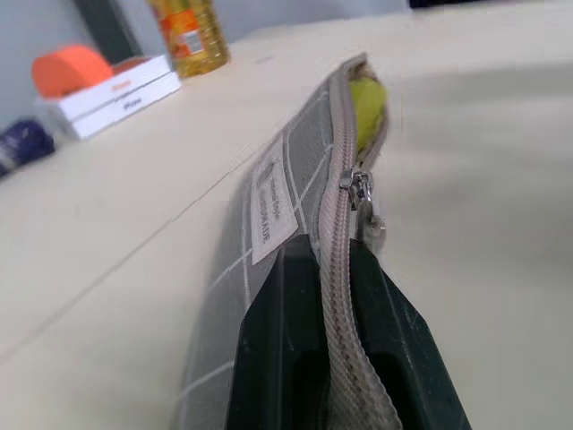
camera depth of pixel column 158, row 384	15.7 cm.
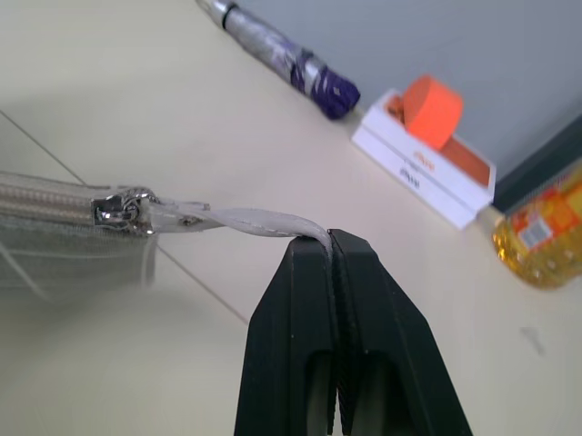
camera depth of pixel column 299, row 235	9.0 cm.
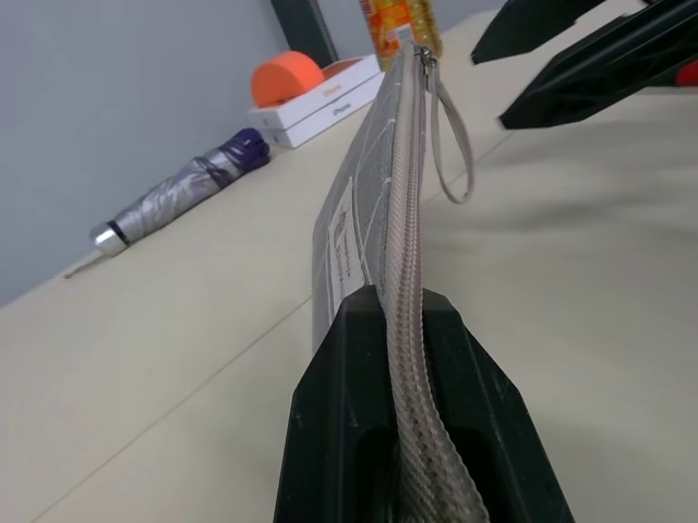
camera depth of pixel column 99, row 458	24.1 cm.
